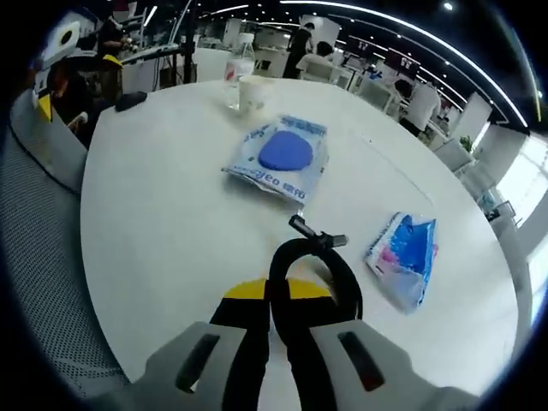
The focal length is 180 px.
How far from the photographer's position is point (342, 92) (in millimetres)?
780

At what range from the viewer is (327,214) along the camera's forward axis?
21.8cm

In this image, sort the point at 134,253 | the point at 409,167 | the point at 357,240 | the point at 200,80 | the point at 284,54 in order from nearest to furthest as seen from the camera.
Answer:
the point at 134,253, the point at 357,240, the point at 409,167, the point at 200,80, the point at 284,54

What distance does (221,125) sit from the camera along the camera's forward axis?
1.000ft

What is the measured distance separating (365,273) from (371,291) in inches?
0.89

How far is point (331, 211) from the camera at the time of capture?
0.224 metres

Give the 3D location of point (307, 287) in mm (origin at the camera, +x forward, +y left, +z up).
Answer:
(94, -17, -48)

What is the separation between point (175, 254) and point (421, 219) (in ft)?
1.276

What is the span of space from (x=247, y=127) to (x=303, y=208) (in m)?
0.198

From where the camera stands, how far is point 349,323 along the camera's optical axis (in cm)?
5.8

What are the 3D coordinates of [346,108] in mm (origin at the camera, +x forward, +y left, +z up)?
(575, -259, 351)

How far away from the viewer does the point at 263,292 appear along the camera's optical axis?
0.293ft

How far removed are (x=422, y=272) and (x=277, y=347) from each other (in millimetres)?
171

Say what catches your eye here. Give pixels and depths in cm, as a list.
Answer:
- white table [154, 223]: 15.9 cm
- blue-lidded wipes pack [281, 156]: 25.7 cm
- small tissue packet [404, 254]: 18.5 cm
- cup [253, 92]: 28.2 cm

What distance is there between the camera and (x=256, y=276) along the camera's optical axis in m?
0.152

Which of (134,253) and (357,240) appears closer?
(134,253)

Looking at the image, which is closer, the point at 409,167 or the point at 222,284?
the point at 222,284

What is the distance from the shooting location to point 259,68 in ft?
13.175
